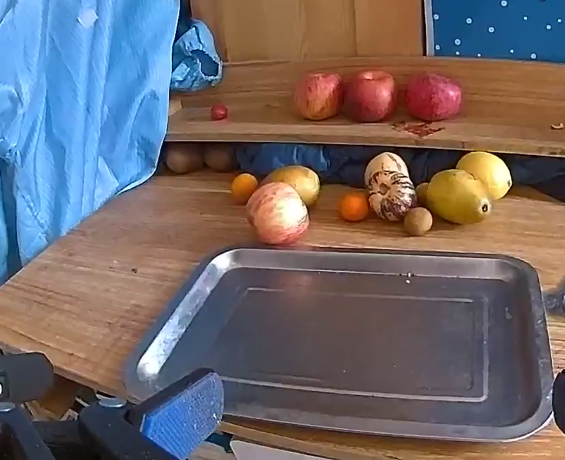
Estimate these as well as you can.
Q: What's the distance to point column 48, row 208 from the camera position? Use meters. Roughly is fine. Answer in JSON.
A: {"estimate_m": 0.64}
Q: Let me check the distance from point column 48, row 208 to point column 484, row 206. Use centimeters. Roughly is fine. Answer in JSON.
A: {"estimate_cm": 54}
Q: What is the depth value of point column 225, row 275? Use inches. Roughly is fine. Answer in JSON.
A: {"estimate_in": 19}
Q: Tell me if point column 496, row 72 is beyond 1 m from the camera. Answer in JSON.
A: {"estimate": false}
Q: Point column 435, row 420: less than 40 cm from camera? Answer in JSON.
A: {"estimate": true}
